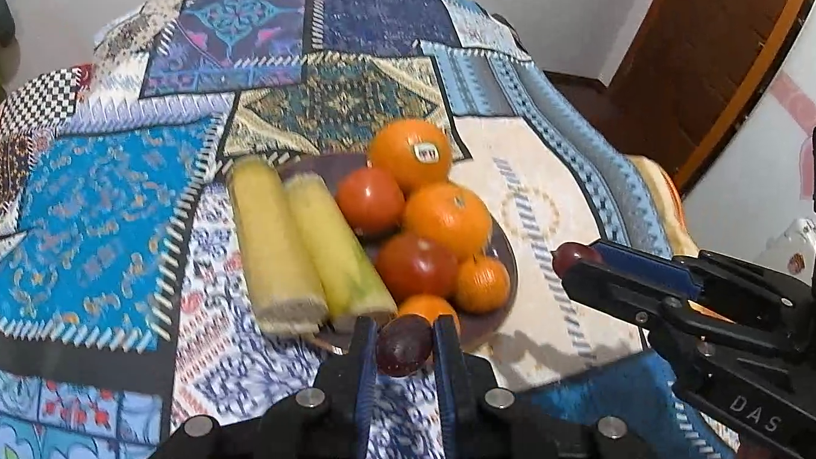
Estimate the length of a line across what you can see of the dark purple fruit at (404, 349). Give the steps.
Physical size ≈ 2.1 cm
Edges: (404, 315), (404, 376)
Size in pixels = 376 − 315 = 61 px
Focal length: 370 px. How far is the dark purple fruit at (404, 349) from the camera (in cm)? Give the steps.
Depth = focal length × physical size ÷ size in pixels = 370 × 2.1 ÷ 61 = 12.7 cm
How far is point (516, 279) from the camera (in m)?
0.258
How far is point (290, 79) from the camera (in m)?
0.380
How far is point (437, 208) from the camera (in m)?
0.242
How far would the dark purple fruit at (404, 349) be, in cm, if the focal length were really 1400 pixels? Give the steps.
Depth = focal length × physical size ÷ size in pixels = 1400 × 2.1 ÷ 61 = 48.2 cm
